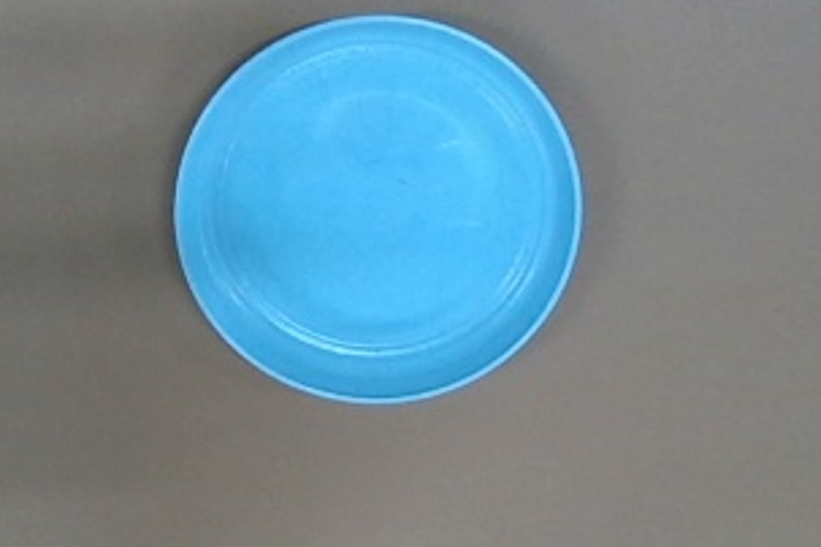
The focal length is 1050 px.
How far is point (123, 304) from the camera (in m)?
0.55
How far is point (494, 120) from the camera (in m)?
0.51
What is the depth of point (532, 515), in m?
0.59
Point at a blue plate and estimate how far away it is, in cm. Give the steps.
Location: (380, 196)
Edges: (177, 209), (581, 209)
Size in pixels = 581 − 177 = 404 px
Actual size ≈ 19.5 cm
Distance = focal length × actual size / size in pixels = 1050 × 19.5 / 404 = 50.7 cm
